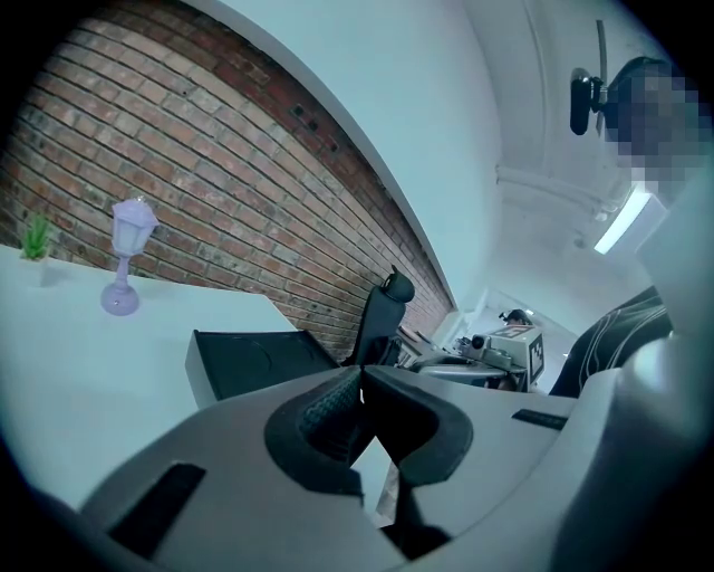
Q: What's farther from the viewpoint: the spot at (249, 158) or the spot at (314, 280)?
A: spot at (314, 280)
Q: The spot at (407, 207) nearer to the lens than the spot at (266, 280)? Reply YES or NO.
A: NO
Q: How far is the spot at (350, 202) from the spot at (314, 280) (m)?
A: 0.393
